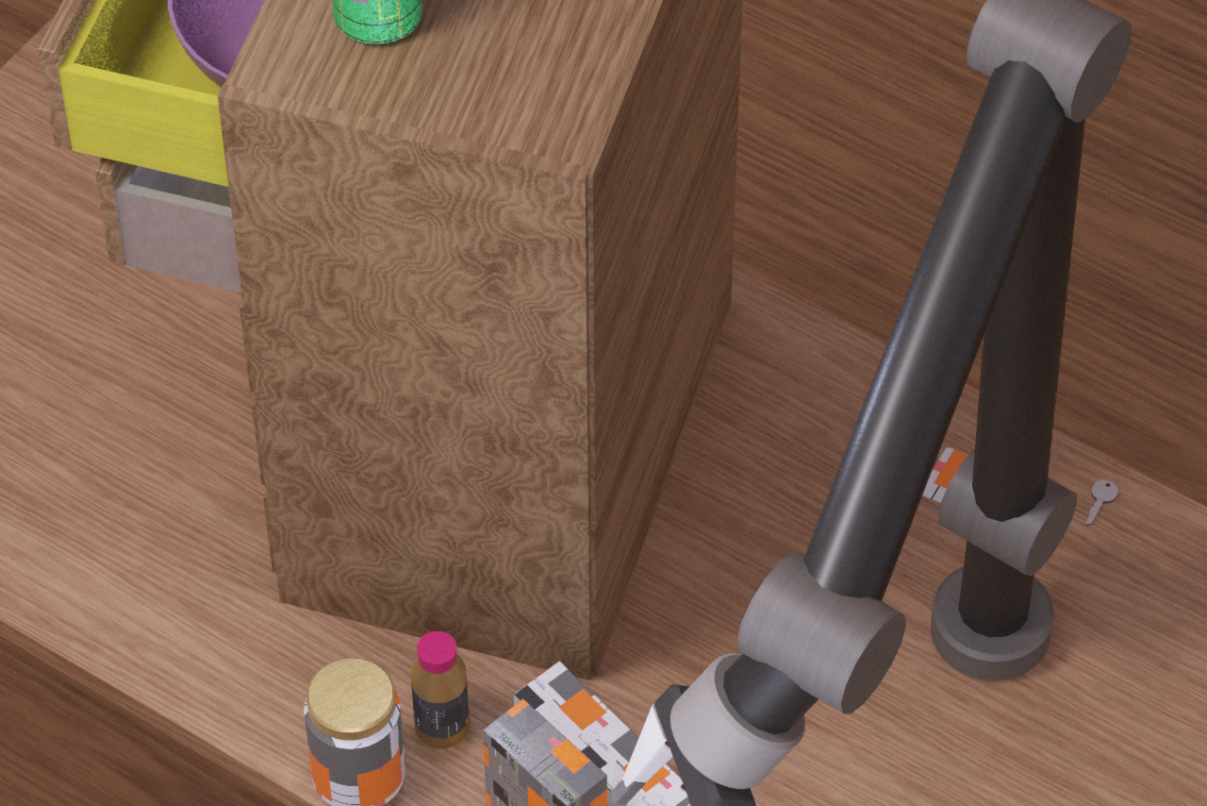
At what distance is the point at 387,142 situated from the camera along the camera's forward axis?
8.408ft

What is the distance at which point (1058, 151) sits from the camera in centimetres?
250.3

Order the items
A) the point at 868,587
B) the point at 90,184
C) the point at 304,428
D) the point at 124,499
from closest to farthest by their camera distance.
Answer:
the point at 868,587, the point at 304,428, the point at 124,499, the point at 90,184

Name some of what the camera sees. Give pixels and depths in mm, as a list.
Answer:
- jar [355,733]: 2849 mm

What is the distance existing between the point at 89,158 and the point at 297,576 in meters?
0.517

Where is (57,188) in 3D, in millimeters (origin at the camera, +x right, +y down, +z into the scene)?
(-472, -185, 3319)

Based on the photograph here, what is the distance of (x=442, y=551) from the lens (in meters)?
2.930

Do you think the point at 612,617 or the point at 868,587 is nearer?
the point at 868,587

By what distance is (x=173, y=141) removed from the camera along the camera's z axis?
2.663 meters

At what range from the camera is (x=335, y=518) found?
115.67 inches

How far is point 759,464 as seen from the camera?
3137 mm

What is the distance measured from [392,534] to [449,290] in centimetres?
32.2

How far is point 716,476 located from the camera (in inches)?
123.24

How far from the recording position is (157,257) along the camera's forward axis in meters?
2.775

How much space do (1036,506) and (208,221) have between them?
65.2 cm

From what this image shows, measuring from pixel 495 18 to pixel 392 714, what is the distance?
0.560 meters

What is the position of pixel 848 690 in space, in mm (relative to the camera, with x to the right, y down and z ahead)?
(151, 177, 2368)

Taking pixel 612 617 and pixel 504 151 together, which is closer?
pixel 504 151
